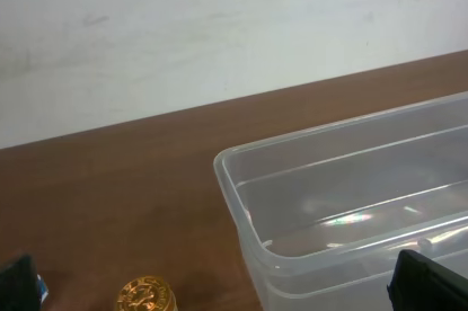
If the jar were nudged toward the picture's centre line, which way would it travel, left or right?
right

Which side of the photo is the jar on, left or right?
left

